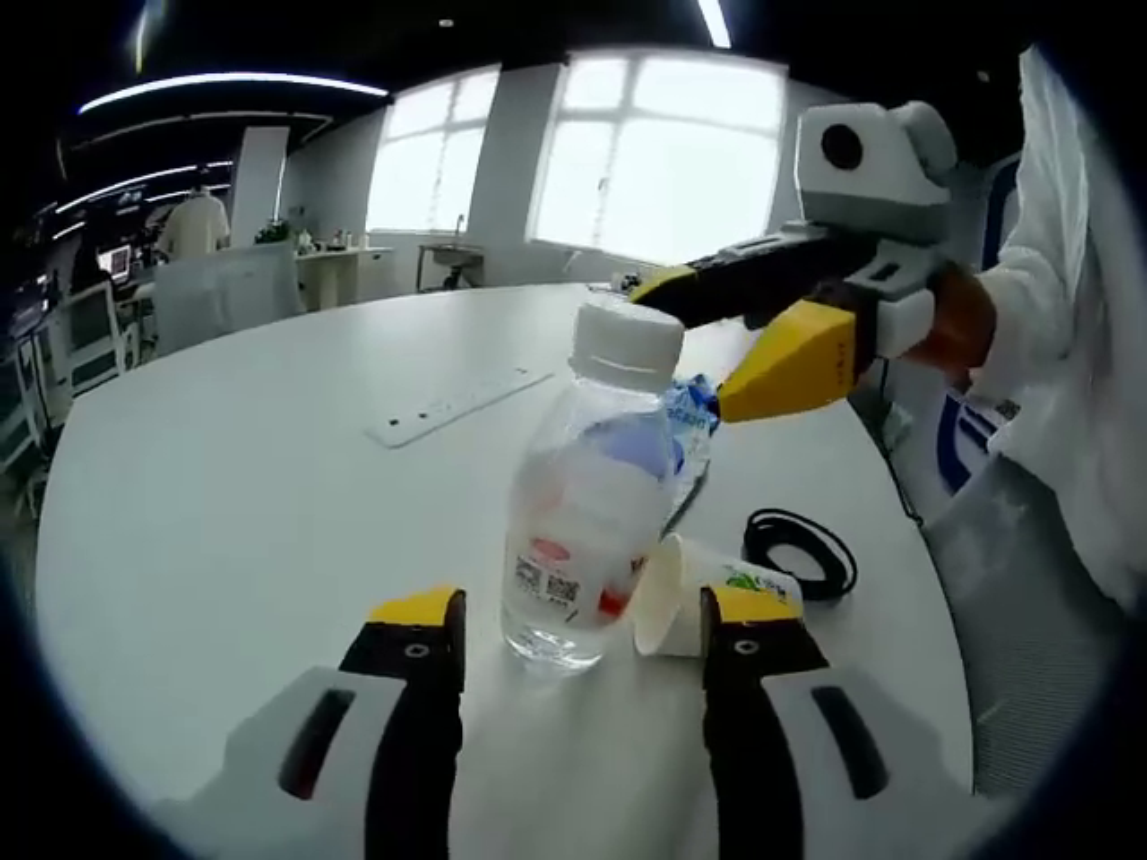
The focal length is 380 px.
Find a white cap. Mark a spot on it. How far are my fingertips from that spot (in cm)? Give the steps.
Where the fingertips would meet: pixel (576, 571), depth: about 12.4 cm
White cap: pixel (628, 344), depth: about 9.8 cm
Forward = object depth - fingertip depth = 9.8 - 12.4 = -2.6 cm
Right of the fingertips: about 1.4 cm
Down from the fingertips: about -7.2 cm
Distance = sqrt(forward^2 + right^2 + down^2) = sqrt((-2.6)^2 + 1.4^2 + (-7.2)^2) = 7.8 cm
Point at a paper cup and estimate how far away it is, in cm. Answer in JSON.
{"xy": [690, 565], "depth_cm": 17.4}
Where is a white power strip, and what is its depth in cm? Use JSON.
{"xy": [404, 425], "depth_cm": 35.4}
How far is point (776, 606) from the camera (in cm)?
8.6
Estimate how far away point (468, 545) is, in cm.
23.9
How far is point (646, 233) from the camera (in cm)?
236.7
